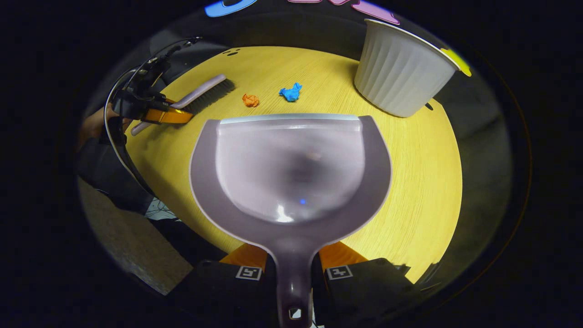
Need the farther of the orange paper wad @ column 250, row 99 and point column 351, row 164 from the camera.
Farther: the orange paper wad @ column 250, row 99

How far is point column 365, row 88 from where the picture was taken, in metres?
The depth is 0.261 m.

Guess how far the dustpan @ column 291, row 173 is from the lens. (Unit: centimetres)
The dustpan @ column 291, row 173 sits about 16.6 cm away.

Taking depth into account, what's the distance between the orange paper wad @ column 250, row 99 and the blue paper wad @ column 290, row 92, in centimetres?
They're about 8.6 cm apart.

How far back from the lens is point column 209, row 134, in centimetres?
Around 16.1 cm.

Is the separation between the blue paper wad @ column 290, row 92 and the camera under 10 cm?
nope

